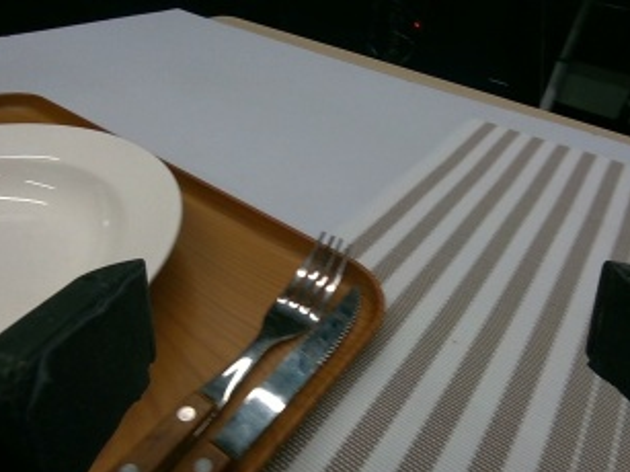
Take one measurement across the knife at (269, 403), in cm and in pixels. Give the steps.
True size ≈ 1.4 cm
Endpoints: (255, 388), (278, 412)
Apparent size = √((278 - 255)² + (412 - 388)²) = 33 px
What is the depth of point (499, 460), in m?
0.177
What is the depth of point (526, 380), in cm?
20.7
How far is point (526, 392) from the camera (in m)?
0.203
